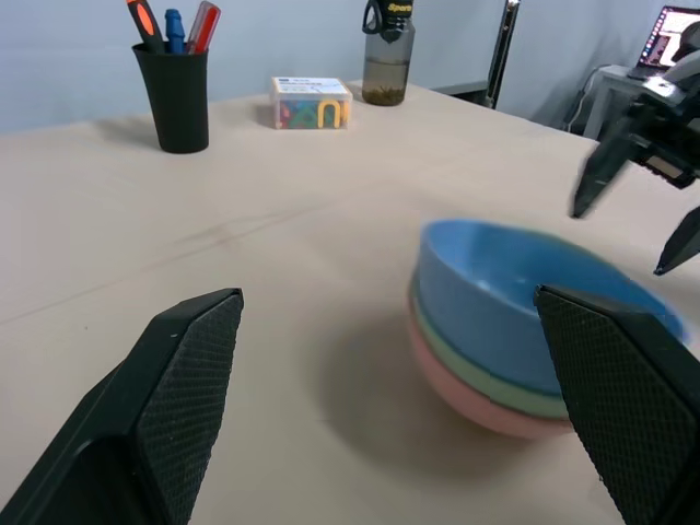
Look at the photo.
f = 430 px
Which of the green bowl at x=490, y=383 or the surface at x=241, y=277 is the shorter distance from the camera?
The green bowl at x=490, y=383

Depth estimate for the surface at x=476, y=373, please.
0.199 meters

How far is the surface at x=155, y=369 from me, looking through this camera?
0.064 meters

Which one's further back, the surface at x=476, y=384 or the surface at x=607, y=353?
The surface at x=476, y=384

